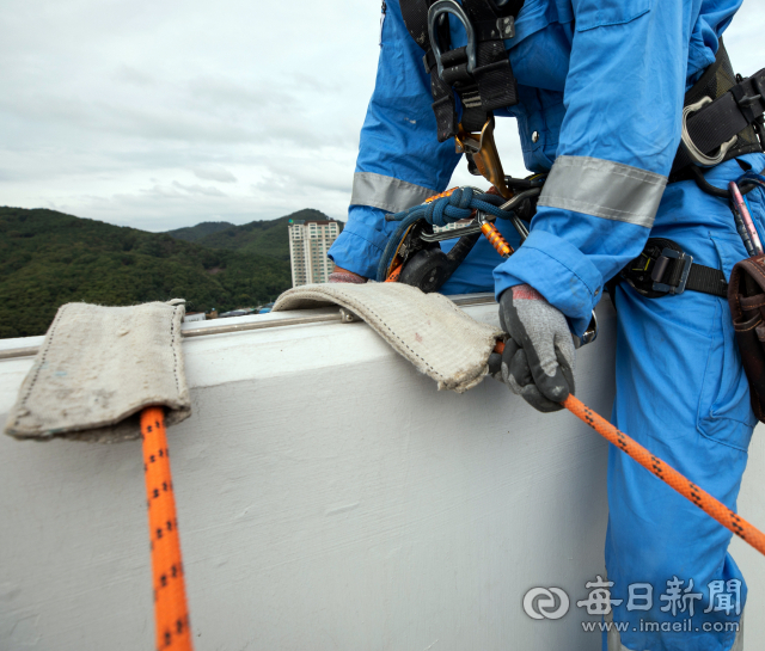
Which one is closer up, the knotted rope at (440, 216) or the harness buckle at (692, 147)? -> the harness buckle
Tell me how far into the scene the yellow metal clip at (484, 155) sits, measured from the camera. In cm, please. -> 71.8 centimetres
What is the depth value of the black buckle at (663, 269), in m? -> 0.565 metres
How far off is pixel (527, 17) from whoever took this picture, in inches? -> 23.5 inches
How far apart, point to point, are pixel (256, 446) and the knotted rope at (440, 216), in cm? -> 38.9 centimetres
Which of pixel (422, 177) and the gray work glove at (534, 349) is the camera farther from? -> pixel (422, 177)
